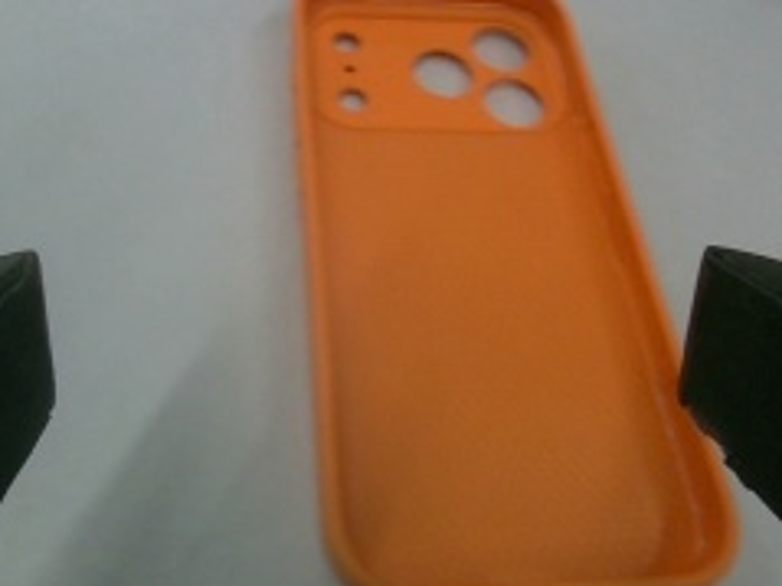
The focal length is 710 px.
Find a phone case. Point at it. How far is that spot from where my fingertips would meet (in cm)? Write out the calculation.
Where the fingertips would meet: at (360, 277), depth ≈ 11.2 cm
Phone case: at (521, 482), depth ≈ 13.3 cm
Ahead = object depth - fingertip depth = 13.3 - 11.2 = 2.1 cm
Right of the fingertips ≈ 3.2 cm
Down from the fingertips ≈ 4.0 cm
Straight-line distance = √(ahead² + right² + down²) = √(2.1² + 3.2² + 4.0²) = 5.5 cm
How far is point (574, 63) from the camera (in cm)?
19.0
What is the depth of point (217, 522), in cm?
12.4
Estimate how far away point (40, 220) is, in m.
0.153
